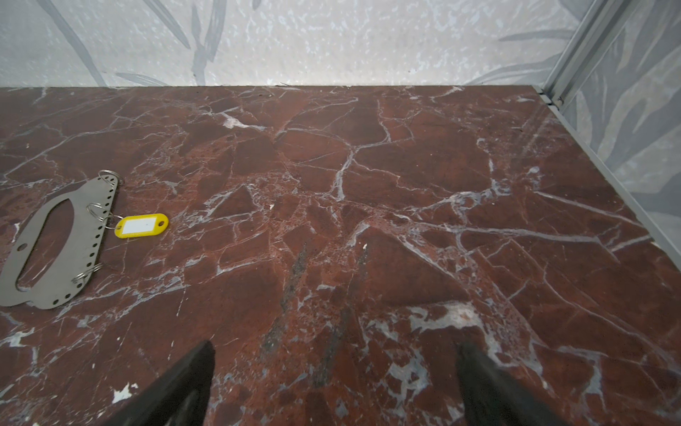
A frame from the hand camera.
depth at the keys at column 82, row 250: 22.5 cm
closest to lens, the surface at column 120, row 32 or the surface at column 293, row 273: the surface at column 293, row 273
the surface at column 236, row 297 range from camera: 19.3 cm
